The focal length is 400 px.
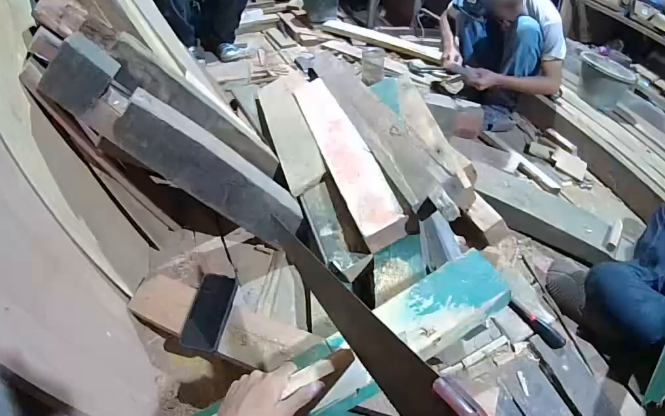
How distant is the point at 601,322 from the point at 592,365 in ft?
0.34

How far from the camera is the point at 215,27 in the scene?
1.73 metres

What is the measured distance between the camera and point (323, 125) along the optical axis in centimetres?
110.5

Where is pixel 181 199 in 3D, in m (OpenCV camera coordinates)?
(-0.396, -0.025, 0.998)

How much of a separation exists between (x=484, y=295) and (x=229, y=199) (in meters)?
0.57

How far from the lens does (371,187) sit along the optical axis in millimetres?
837

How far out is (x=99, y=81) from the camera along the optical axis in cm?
62.1

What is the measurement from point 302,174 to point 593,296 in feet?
2.50

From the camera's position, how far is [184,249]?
0.98 m

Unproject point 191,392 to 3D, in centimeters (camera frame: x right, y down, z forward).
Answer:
(-30.2, 36.5, 72.7)

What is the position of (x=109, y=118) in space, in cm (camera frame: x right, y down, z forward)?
(-43.6, -17.5, 67.9)

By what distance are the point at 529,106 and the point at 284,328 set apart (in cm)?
135.6

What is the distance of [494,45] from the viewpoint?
51.57 inches

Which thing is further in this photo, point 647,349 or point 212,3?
point 212,3

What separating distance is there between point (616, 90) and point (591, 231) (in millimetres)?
1121

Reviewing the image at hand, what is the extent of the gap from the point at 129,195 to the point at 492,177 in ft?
3.27

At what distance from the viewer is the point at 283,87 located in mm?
1399

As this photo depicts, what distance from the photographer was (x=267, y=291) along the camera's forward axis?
2.993ft

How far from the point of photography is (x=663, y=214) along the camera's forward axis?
896 millimetres
